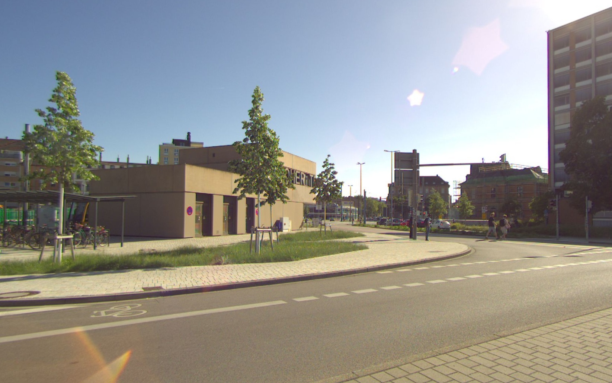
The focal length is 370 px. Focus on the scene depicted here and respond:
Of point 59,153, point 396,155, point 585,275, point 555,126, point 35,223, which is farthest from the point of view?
point 555,126

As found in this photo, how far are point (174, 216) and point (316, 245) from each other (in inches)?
445

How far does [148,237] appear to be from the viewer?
2160 cm

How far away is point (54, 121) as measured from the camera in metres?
10.9

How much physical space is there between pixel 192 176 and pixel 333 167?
992 centimetres

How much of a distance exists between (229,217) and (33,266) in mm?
18429

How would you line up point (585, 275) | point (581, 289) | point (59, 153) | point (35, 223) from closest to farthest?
1. point (581, 289)
2. point (585, 275)
3. point (59, 153)
4. point (35, 223)

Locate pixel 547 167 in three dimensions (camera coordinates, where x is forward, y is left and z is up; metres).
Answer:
(74.43, -48.39, 4.64)

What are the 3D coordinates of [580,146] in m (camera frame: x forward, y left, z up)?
(45.14, -33.25, 5.17)

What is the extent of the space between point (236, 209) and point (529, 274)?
22.2 meters

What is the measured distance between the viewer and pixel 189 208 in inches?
929

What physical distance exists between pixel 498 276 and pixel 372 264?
10.4 feet

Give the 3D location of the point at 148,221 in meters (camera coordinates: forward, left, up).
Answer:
(24.08, 10.48, -1.92)

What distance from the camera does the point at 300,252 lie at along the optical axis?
42.6 feet

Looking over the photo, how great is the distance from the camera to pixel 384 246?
55.9ft

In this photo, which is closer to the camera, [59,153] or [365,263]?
[365,263]

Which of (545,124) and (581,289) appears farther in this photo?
(545,124)

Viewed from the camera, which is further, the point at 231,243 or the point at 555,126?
the point at 555,126

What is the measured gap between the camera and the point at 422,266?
10.3 m

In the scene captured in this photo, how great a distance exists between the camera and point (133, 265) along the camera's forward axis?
10.7 metres

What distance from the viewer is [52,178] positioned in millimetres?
10710

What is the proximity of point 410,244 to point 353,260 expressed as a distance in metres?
7.69

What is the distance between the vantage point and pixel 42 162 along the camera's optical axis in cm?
1148
